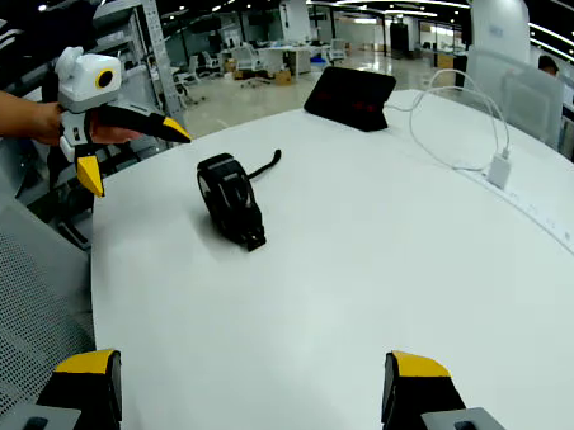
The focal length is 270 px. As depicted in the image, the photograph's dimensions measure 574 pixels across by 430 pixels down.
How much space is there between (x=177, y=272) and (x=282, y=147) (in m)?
0.32

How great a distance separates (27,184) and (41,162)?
0.442 feet

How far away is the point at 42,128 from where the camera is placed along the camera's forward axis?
0.738 ft

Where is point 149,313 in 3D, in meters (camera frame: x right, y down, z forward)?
(-0.132, 0.097, 0.224)

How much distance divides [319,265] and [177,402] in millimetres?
184

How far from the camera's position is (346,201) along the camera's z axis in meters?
0.35

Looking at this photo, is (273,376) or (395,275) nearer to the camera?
(273,376)

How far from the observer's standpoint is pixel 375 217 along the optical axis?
0.32 m

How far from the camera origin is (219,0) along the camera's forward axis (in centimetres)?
433.8

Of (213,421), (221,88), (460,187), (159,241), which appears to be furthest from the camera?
(221,88)

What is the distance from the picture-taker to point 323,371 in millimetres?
180

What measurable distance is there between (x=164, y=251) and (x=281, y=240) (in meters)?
0.14

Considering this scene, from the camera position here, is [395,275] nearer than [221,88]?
Yes

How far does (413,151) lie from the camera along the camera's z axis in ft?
1.51

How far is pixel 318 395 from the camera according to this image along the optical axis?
16.4cm

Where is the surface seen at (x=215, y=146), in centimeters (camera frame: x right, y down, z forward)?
(-14.8, -14.5, 53.8)

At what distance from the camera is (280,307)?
22.9 cm

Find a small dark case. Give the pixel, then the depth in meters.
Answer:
[231, 198], 0.270 meters
